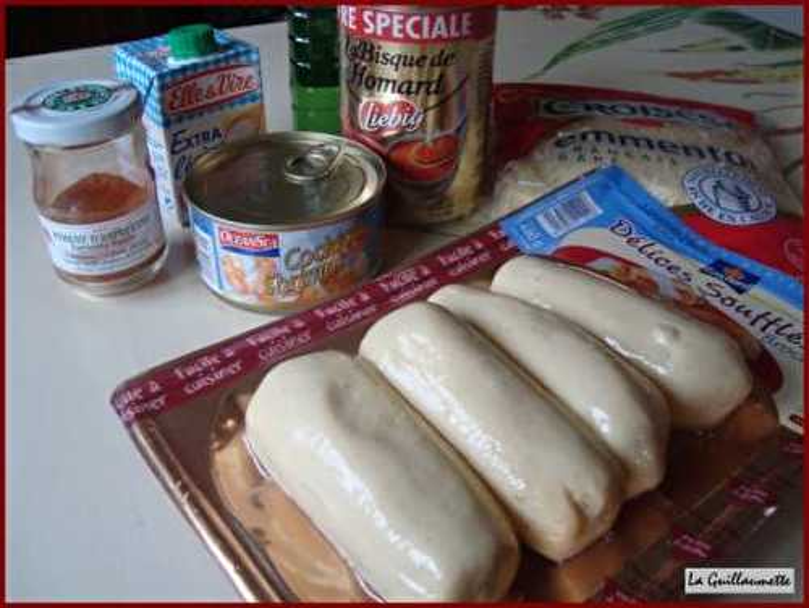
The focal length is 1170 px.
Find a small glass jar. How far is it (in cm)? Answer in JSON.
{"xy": [93, 183], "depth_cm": 51.0}
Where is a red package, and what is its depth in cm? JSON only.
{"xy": [656, 156], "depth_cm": 57.3}
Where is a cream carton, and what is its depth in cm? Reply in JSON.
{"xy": [191, 101], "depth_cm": 52.5}
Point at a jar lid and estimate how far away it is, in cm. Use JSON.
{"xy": [76, 112], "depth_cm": 47.2}
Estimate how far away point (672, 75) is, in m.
0.742
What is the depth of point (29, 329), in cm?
50.8
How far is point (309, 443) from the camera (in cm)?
40.8
